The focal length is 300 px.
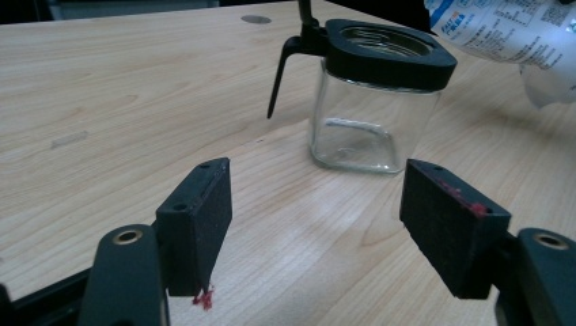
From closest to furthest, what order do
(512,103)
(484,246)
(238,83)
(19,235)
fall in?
(484,246)
(19,235)
(238,83)
(512,103)

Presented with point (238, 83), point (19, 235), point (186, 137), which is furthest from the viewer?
point (238, 83)

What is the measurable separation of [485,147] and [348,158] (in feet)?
0.458

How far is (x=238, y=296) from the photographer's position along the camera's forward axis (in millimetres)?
132

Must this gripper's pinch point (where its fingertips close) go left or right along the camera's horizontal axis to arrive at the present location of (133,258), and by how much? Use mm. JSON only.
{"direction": "left", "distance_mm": 41}

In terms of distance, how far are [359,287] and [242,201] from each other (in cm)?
7.9

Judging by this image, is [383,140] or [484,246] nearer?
[484,246]

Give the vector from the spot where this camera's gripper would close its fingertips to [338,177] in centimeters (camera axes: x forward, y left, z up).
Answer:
(8.8, -2.5, -0.2)

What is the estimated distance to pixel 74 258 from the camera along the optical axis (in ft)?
0.448

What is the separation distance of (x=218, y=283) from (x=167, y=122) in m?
0.142

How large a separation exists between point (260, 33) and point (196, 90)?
0.200 meters

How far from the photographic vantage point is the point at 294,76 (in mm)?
321

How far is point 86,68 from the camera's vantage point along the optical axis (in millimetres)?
282

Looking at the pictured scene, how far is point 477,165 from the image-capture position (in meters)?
0.231

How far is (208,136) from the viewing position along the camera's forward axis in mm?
222

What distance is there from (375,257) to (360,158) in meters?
0.069

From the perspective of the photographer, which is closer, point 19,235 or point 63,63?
point 19,235

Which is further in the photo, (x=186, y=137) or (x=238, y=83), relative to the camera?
(x=238, y=83)

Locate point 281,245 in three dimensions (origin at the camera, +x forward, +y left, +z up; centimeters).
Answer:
(15.5, 0.3, -4.3)

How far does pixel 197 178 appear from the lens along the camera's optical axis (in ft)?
0.279

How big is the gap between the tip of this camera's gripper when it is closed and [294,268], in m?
0.055

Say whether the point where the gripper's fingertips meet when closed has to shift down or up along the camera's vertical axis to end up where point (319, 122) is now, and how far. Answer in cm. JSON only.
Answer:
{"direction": "up", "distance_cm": 3.4}

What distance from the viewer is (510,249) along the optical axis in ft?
0.216

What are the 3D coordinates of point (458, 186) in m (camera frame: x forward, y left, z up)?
(0.079, -0.046, -0.006)

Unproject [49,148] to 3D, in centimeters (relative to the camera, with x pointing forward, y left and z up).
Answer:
(19.2, 15.7, 1.0)

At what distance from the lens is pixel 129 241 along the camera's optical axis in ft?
0.213

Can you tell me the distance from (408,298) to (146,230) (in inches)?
4.93
